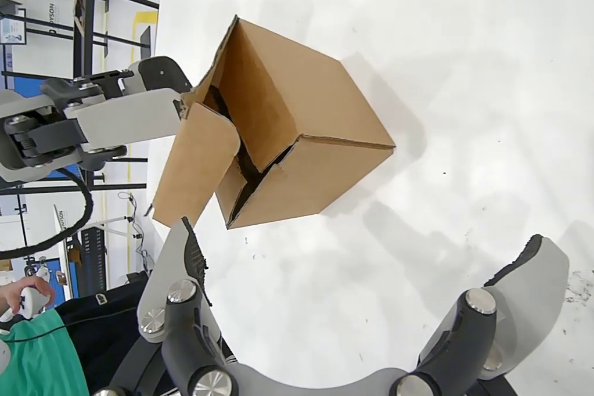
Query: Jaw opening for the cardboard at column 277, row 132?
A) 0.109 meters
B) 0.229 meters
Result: A) 0.109 meters
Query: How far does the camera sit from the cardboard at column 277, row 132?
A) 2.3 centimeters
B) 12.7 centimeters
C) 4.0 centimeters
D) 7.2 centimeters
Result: B) 12.7 centimeters
